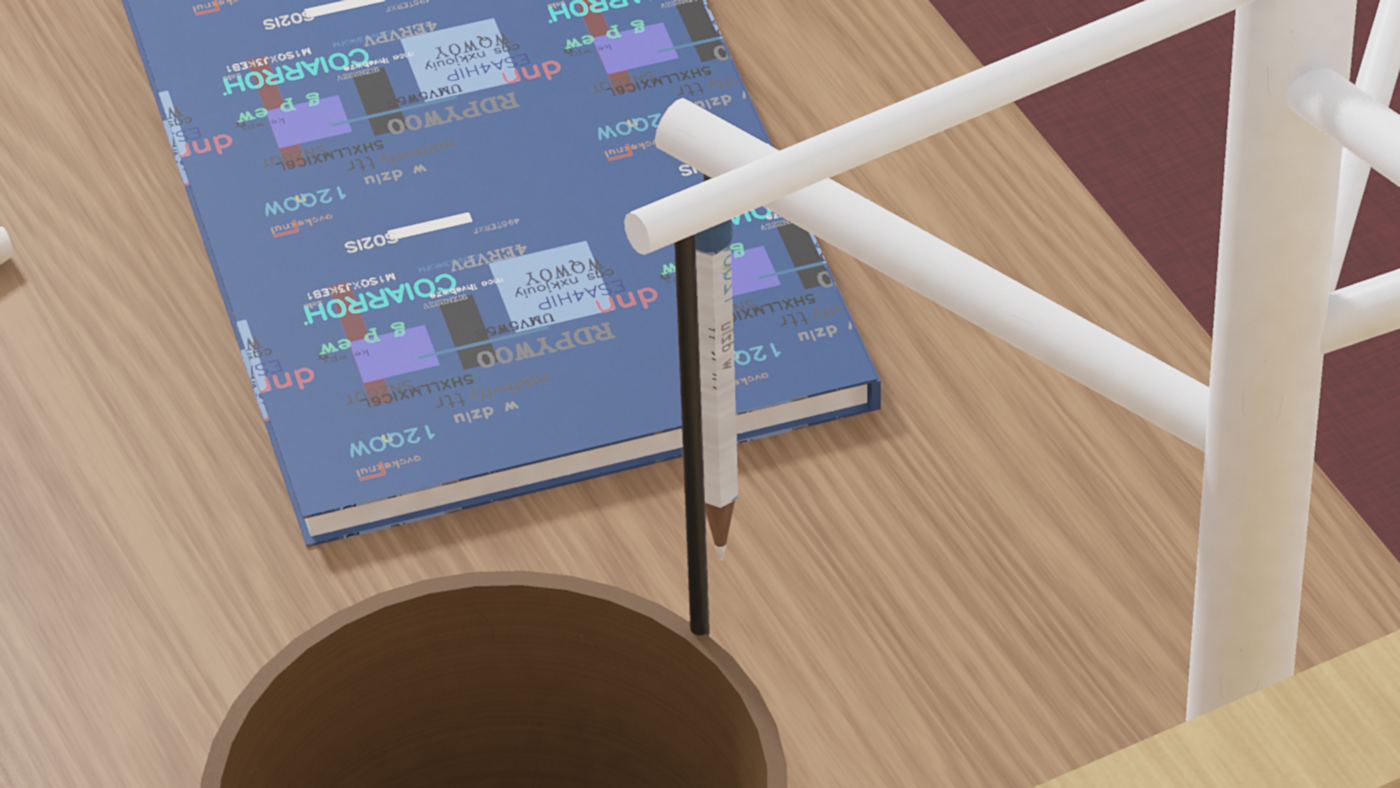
Which is nearer in depth, the surface at column 1095, row 17 or the pencil seen at column 717, row 378? the pencil seen at column 717, row 378
Between the surface at column 1319, row 699 and the surface at column 1129, row 31, which is further from where the shot was taken? the surface at column 1129, row 31
I want to know how far the surface at column 1026, row 471 is from the camera. In centimetres, please. about 106.7 cm
Depth of the surface at column 228, row 289 from the viewer in centimetres? about 109.8 cm
